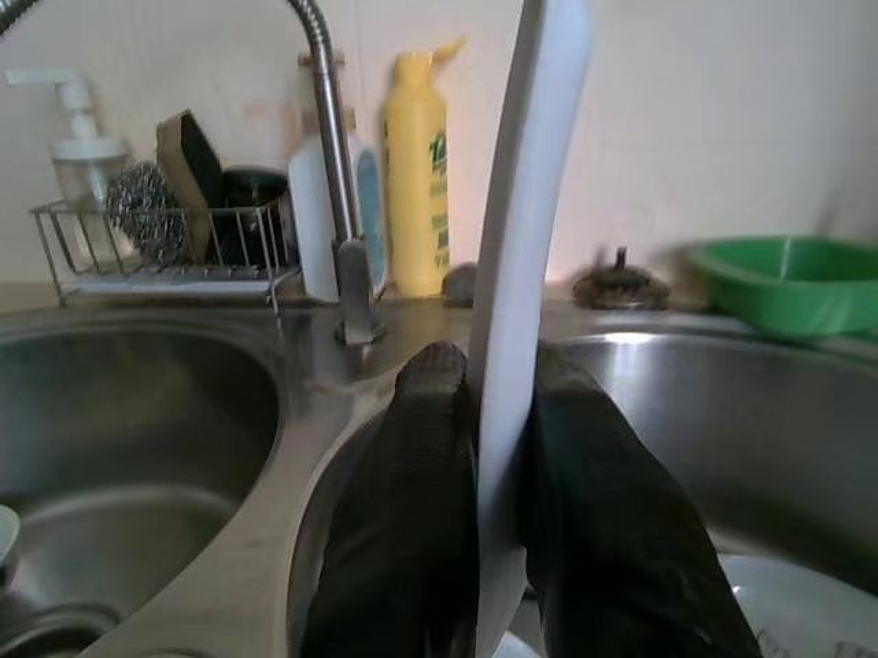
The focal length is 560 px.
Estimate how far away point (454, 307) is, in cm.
45.5
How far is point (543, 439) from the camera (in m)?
0.07
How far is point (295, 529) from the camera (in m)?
0.23
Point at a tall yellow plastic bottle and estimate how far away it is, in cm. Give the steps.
Pixel: (416, 173)
Endpoints: (408, 297), (424, 50)
Size in the image = sqrt((424 - 408)^2 + (297 - 50)^2) = 248 px
Physical size ≈ 18.9 cm
Depth = focal length * physical size / size in the image = 560 * 18.9 / 248 = 42.7 cm
